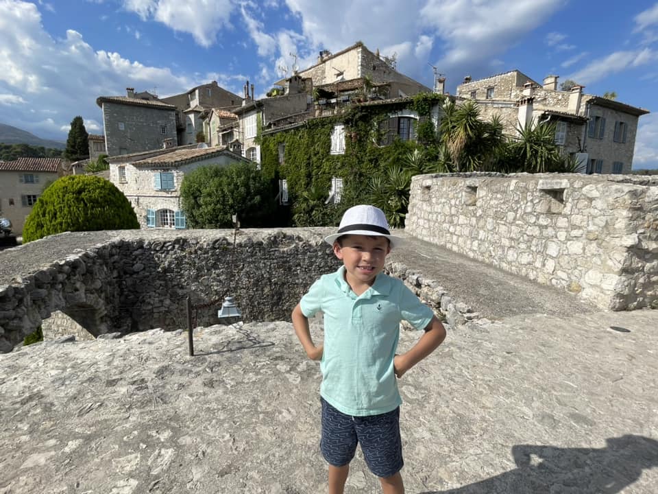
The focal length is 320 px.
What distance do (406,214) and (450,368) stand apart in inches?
375

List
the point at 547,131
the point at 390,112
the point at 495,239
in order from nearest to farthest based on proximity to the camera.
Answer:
the point at 495,239 → the point at 547,131 → the point at 390,112

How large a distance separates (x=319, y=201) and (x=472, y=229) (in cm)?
1414

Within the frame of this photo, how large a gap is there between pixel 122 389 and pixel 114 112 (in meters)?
41.0

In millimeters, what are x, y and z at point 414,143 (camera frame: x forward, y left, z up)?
(17672, -4643, 5612)

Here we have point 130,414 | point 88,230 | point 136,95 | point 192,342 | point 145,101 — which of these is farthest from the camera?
point 136,95

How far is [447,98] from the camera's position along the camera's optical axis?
16.2 m

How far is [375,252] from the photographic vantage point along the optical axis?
1.56m

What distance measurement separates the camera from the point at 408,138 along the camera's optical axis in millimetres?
18125

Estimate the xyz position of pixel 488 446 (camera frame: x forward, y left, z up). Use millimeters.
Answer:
(2240, -1099, -1373)

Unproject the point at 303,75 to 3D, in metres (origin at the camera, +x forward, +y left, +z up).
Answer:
(34.28, 2.71, 18.05)

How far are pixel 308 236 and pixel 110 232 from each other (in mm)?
6392

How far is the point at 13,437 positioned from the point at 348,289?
106 inches

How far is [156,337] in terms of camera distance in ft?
12.9

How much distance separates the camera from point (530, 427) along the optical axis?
2.39m

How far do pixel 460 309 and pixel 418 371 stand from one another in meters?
1.81

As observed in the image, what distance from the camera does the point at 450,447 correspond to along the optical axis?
7.37 ft

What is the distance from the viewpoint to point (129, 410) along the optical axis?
258cm

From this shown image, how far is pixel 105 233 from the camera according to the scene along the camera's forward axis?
33.3 ft

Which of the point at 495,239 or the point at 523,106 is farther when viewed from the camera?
the point at 523,106

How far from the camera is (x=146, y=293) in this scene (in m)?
9.73

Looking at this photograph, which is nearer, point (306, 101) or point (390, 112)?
point (390, 112)

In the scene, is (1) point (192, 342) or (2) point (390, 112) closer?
(1) point (192, 342)
